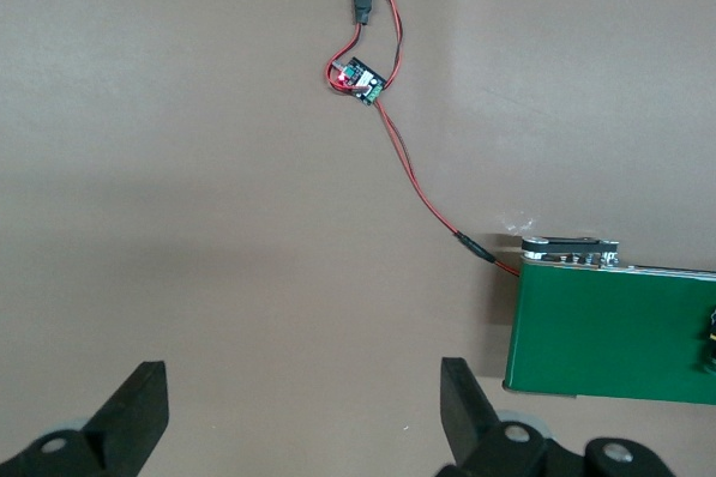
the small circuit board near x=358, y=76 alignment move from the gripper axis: Right by 0.035 m and up by 0.166 m
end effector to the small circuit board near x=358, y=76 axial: 0.388 m
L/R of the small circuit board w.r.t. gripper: Right
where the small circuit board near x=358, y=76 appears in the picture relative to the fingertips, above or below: Above
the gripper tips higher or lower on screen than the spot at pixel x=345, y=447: Higher
